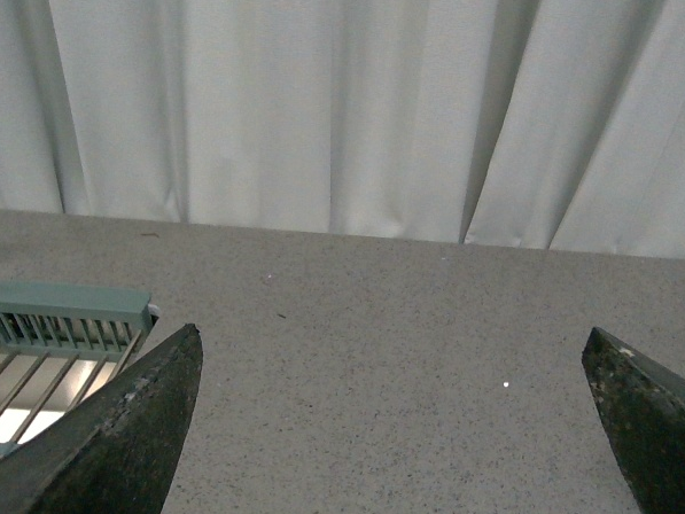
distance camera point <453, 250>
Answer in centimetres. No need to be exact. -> 64 centimeters
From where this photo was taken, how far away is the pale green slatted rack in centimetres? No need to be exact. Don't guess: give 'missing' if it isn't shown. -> 48 centimeters
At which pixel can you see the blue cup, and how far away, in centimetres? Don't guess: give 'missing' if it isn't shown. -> missing
